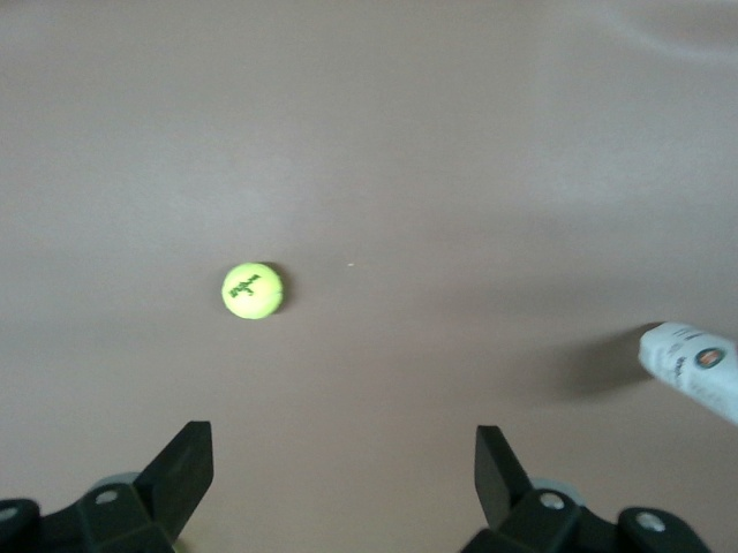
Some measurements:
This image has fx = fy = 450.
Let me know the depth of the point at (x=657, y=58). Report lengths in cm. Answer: 52.6 cm.
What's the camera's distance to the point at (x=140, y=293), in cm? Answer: 58.5 cm.
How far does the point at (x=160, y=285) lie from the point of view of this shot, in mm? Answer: 583 mm.
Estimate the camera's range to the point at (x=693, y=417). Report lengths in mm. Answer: 592 mm.
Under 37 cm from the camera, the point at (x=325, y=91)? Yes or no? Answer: No.
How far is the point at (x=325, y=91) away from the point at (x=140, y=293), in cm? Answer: 35.3 cm.
